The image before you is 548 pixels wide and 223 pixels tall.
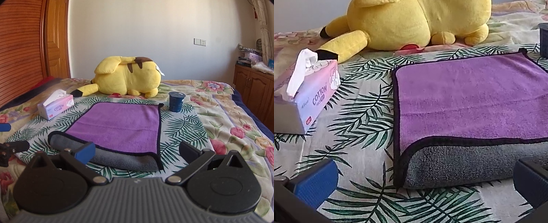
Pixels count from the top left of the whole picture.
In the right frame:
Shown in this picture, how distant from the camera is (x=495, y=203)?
225mm

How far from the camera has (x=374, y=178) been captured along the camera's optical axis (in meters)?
0.272

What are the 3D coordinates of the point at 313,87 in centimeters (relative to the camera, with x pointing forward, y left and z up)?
(36.5, 13.7, 3.2)

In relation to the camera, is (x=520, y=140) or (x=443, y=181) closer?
(x=443, y=181)

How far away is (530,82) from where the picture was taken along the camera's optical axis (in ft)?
1.328

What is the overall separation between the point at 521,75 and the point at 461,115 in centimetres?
15.5

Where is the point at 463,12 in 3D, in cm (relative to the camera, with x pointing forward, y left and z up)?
(61.3, -12.3, 23.6)

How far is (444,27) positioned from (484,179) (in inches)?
18.48

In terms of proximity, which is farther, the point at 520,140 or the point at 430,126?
the point at 430,126

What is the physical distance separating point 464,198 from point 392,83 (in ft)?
0.841

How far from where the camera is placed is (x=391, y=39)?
23.79 inches

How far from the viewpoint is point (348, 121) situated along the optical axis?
0.367 metres

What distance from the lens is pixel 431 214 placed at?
225 millimetres

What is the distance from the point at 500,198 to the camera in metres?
0.229

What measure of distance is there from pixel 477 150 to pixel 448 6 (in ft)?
1.498

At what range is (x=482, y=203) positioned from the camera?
228 mm

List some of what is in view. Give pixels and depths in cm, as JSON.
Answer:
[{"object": "towel", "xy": [484, 96], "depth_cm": 38.1}]

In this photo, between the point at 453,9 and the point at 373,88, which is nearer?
the point at 373,88
